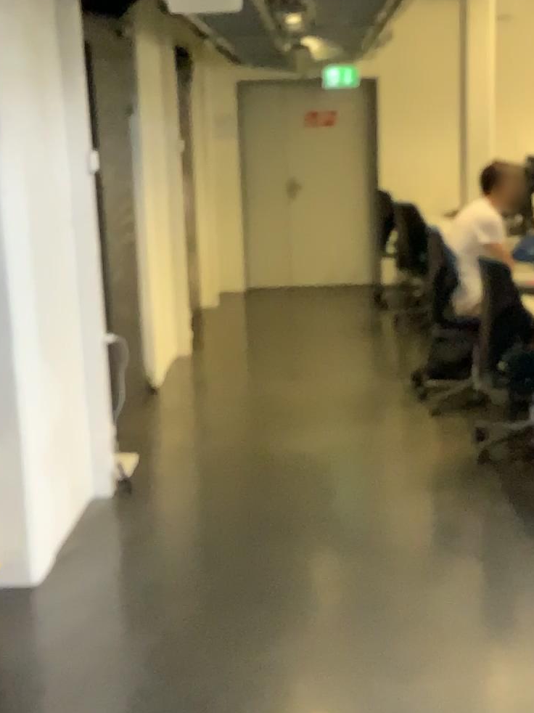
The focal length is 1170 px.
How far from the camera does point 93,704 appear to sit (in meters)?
3.30

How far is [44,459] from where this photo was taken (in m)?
4.43

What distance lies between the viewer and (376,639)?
3616 mm

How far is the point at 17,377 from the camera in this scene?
4081 millimetres

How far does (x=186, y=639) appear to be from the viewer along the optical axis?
3683mm

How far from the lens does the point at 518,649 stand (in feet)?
11.5

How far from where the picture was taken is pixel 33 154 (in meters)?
4.21

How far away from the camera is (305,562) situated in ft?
14.0

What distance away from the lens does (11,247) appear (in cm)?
398
